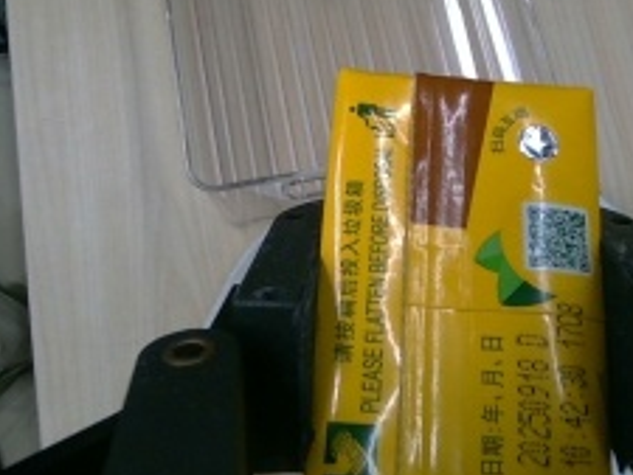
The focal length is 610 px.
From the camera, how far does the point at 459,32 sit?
1.108 feet

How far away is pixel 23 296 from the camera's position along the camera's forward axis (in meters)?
0.436

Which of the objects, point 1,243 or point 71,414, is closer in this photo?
point 71,414

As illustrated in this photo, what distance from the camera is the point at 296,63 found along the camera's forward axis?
0.335m

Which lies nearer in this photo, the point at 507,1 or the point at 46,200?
the point at 46,200

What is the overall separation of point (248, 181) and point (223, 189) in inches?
0.53

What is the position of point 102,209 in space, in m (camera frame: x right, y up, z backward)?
(-0.104, 0.015, -0.317)

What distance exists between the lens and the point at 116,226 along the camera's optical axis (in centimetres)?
31.6

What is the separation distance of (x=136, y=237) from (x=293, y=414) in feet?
0.842

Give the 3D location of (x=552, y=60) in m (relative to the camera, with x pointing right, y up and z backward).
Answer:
(0.136, 0.102, -0.334)

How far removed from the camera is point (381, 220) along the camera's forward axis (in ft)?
0.273

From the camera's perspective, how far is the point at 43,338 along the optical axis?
0.306 m

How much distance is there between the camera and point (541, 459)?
73mm

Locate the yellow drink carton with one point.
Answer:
(457, 299)

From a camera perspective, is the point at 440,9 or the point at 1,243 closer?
the point at 440,9

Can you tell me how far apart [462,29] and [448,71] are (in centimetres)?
2.8

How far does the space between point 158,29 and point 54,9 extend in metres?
0.055

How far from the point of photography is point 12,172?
1.356 feet
